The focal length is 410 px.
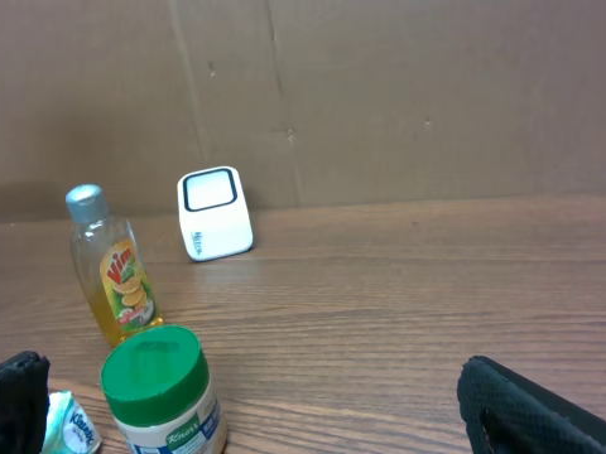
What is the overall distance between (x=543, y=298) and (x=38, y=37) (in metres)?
0.780

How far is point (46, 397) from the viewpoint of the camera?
3.52 inches

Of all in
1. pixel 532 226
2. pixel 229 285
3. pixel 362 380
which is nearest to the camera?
pixel 362 380

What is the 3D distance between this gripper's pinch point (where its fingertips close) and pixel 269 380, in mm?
262

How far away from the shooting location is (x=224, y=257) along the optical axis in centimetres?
54.0

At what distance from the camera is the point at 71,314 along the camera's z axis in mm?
463

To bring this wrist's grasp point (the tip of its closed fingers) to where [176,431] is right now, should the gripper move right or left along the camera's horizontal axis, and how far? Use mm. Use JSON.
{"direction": "left", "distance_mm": 68}

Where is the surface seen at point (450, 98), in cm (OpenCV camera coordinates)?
(18.7, -16.5, 54.3)

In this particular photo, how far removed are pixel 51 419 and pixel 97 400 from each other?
0.259 feet

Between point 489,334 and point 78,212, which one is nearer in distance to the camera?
point 78,212

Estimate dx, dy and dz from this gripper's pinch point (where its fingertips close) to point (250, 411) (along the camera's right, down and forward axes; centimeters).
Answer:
(-3.1, 10.8, 21.8)

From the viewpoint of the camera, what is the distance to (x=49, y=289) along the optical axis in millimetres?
522

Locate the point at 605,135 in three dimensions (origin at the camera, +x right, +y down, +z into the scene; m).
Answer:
(0.364, -0.111, 0.528)

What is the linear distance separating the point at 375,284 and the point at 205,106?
14.75 inches

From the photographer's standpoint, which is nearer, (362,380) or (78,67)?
(362,380)

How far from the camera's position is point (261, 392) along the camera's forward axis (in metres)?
0.329

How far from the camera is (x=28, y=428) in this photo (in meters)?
0.082

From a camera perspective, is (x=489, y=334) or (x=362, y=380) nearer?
(x=362, y=380)

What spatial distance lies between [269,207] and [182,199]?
165mm

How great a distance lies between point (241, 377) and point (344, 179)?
360 mm

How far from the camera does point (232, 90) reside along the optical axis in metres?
0.594

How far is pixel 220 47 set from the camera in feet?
1.867

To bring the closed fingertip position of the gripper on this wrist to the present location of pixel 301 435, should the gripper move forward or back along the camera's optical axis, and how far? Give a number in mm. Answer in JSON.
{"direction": "forward", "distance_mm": 196}

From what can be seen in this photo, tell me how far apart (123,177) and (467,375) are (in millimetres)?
720

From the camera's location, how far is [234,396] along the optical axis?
32.8 centimetres

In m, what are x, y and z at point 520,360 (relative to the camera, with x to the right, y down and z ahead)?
(0.166, 0.102, 0.330)

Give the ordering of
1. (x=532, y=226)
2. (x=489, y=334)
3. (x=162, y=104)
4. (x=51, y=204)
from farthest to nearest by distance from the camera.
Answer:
(x=51, y=204)
(x=162, y=104)
(x=532, y=226)
(x=489, y=334)
